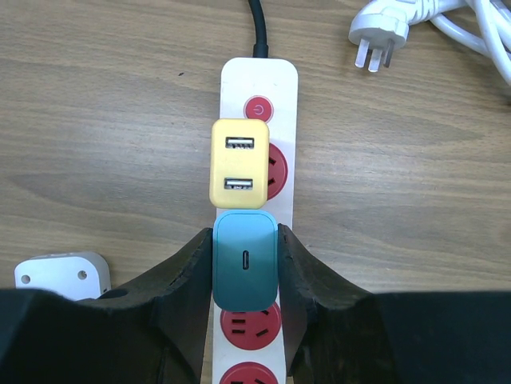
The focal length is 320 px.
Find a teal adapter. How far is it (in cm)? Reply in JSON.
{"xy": [245, 275], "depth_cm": 13.1}
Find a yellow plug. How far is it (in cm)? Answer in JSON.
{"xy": [240, 140], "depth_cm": 13.8}
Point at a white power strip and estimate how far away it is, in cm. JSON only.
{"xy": [78, 275], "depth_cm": 20.1}
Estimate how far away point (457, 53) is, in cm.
21.3
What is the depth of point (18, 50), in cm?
20.8
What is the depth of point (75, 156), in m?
0.212
